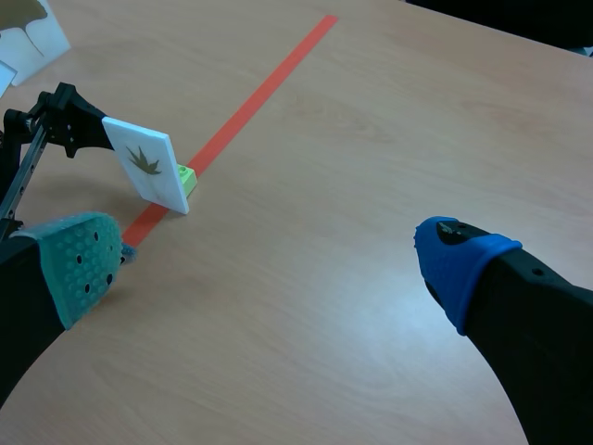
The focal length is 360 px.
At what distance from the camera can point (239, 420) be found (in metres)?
0.261

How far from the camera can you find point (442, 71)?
0.481 m

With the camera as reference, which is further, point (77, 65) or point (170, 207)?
point (77, 65)

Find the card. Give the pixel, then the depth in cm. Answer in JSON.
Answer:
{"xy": [149, 162], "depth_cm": 29.9}

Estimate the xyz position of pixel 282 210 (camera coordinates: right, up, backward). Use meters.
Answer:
(-0.020, 0.010, -0.356)

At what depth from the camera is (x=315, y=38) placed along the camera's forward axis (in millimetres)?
505

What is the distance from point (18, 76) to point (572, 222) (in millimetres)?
636

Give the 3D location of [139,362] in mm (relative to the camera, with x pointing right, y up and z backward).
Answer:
(-126, -109, -278)

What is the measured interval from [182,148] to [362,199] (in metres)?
0.199

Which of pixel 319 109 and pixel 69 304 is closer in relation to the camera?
pixel 69 304

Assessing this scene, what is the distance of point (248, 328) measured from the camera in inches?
11.64

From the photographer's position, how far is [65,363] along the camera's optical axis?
0.275m

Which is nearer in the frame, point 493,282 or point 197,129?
point 493,282

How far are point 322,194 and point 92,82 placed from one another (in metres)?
0.320

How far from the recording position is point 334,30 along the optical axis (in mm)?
518

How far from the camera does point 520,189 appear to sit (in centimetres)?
38.4

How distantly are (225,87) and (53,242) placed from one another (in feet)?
1.305

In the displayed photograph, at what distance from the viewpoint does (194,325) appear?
294 mm

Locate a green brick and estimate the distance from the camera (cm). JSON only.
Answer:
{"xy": [187, 177], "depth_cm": 34.3}
